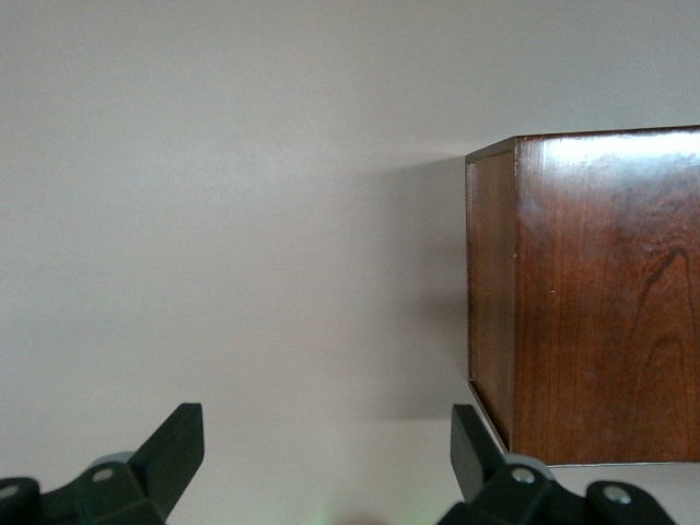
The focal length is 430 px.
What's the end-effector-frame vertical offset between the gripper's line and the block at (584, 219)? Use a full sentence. For the arm to point straight at the block, its up/down shift in the gripper's own frame is 3.4 inches up.
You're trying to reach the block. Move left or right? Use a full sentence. Aligning the TCP with the block requires a shift to the right.
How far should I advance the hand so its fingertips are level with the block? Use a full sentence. The fingertips would draw level with the block after a forward move of 9.8 inches.
